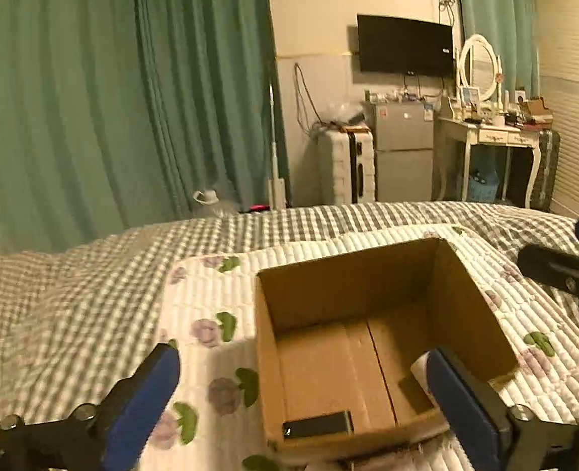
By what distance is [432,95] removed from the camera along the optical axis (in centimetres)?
192.9

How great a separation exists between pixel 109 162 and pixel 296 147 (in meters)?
1.242

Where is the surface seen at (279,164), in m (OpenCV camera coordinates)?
(-0.074, -0.503, 2.173)

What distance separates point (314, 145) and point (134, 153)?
120.3cm

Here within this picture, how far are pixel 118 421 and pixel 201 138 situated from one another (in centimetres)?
226.1

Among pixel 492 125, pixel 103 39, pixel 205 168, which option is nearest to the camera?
pixel 103 39

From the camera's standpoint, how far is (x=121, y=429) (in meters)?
0.063

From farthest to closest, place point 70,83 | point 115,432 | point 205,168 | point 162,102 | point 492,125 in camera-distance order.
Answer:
point 205,168 → point 162,102 → point 492,125 → point 70,83 → point 115,432

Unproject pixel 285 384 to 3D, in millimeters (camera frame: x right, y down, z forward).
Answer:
(-6, 166, 319)

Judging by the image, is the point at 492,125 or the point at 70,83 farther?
the point at 492,125

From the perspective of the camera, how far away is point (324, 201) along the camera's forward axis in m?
2.153

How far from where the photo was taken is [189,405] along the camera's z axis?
290 mm

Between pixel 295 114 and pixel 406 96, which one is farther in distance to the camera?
pixel 295 114

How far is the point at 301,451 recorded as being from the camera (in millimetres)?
186

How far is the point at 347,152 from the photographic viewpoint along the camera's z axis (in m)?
1.724

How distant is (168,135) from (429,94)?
6.222 ft

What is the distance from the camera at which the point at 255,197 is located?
91.03 inches

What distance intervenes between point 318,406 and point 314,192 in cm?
203.1

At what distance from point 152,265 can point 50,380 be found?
0.260 metres

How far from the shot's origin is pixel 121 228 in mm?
1422

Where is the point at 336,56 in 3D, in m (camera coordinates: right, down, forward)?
(0.303, -1.225, 1.843)

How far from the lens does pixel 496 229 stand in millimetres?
468
